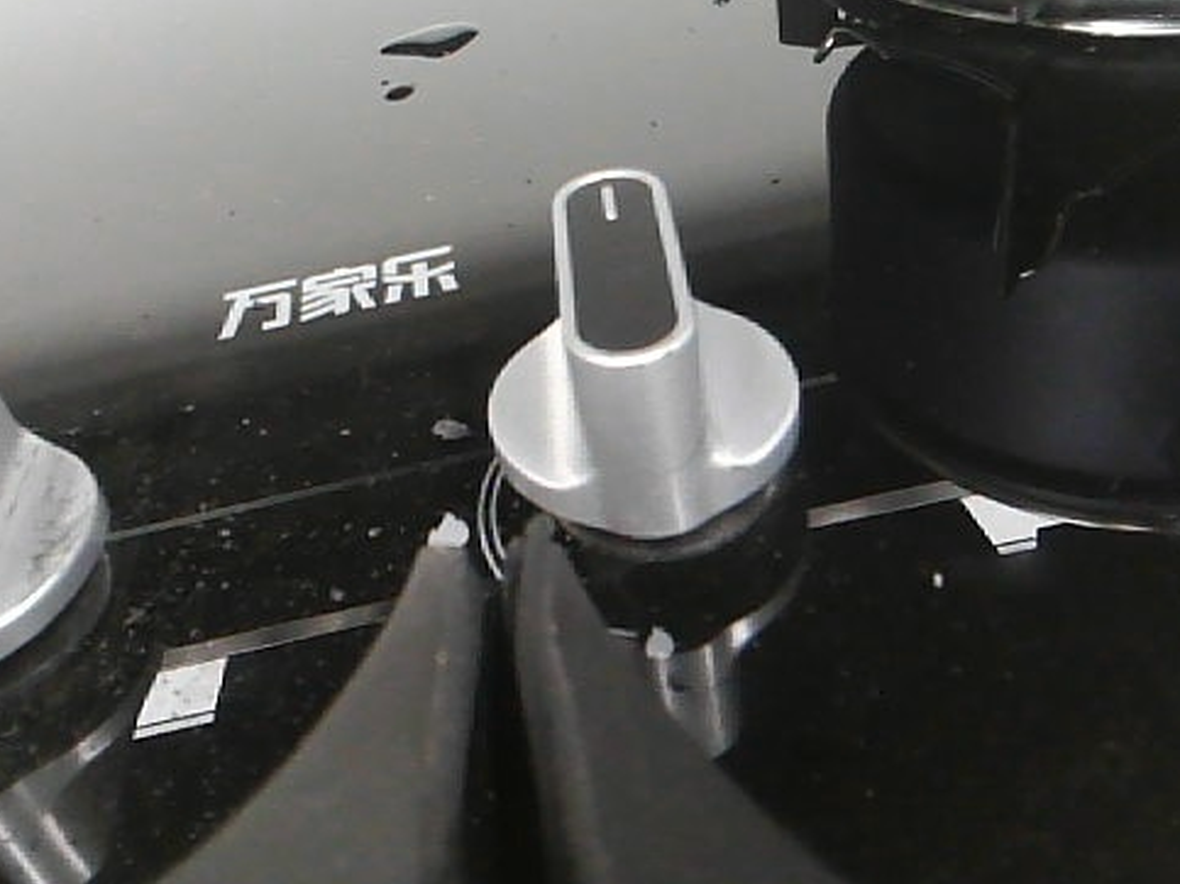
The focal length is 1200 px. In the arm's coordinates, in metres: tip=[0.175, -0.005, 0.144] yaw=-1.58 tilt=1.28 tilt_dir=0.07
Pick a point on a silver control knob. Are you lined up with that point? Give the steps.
Silver control knob: at (638, 389)
Going straight down, the gripper lands at: (558, 833)
Error right in the image ≈ 0.018 m
Error up in the image ≈ 0.034 m
Image right, in the arm's axes = (cos(yaw), sin(yaw)) = (cos(-1.58), sin(-1.58)) = (-0.009, -1.000)
Image up, in the arm's axes = (-sin(yaw), cos(yaw)) = (1.000, -0.009)
Move = error right × image right + error up × image up = 0.018 × (-0.009, -1.000) + 0.034 × (1.000, -0.009) = (0.034, -0.018) m
Target = tip + move = (0.175, -0.005) + (0.034, -0.018) = (0.209, -0.023) m
Length of the move = √(0.034² + (-0.018)²) = 0.038 m
Lined up (within 0.02 m)? 0.038 ≥ 0.02, so no
